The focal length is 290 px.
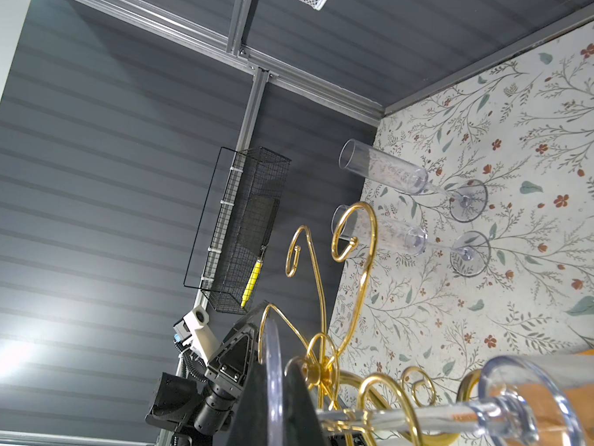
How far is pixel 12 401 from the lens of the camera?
0.679 meters

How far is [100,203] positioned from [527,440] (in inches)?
33.11

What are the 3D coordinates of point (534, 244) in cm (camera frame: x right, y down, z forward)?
(31.9, 2.6, 42.4)

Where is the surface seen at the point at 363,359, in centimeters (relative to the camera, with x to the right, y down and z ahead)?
(14.9, 29.4, 70.0)

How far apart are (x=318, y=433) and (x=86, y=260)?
0.838m

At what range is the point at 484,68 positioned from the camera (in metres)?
0.586

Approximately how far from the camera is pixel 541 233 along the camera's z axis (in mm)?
418

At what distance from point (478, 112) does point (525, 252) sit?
26.2 cm

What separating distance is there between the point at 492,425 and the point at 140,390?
0.880m

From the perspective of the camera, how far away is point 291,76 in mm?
821

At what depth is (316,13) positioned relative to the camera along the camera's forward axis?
590 millimetres

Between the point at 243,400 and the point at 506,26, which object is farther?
the point at 506,26

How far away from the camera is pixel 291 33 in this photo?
2.185ft

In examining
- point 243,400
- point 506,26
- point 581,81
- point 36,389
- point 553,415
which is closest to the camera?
point 243,400

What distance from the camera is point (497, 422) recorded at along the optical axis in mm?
130

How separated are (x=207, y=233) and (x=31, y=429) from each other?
2.024 ft

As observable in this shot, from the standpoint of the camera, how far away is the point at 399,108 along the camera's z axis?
83.3 centimetres

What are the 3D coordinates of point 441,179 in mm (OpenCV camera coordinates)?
(285, -82, 605)

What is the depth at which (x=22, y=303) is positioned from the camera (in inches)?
26.48

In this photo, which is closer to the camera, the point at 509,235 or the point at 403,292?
the point at 509,235

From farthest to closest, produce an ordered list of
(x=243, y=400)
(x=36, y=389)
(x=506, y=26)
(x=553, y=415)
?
(x=36, y=389), (x=506, y=26), (x=553, y=415), (x=243, y=400)

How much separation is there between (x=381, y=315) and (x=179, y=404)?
43.6cm

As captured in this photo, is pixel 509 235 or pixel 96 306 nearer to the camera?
pixel 509 235
